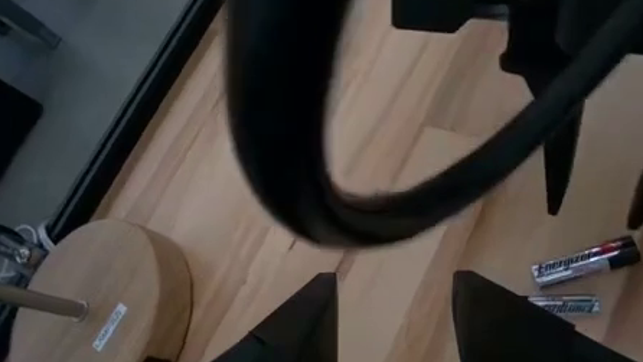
[request] lateral delta fingertips to the battery at 613,254
Use inches.
[reply] right: 4.7 inches
[request] Along the approach direction, how far must the gripper still advance to reach the battery at 613,254? Use inches.
[reply] 4.4 inches
